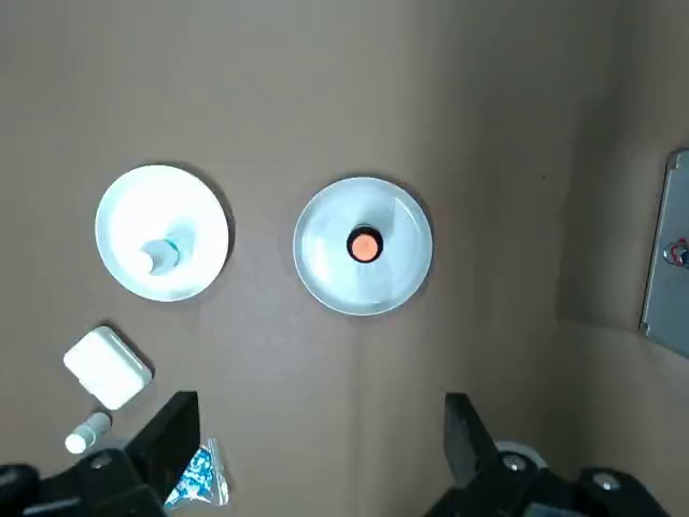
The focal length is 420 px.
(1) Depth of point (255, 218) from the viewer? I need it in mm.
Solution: Somewhere near 572mm.
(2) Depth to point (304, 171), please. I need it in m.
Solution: It's roughly 0.559m from the lens.
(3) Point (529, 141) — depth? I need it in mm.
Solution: 543mm, roughly.
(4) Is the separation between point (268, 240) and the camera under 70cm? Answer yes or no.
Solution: yes
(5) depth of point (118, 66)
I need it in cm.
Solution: About 54.5cm from the camera.
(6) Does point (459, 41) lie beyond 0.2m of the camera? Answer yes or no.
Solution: yes
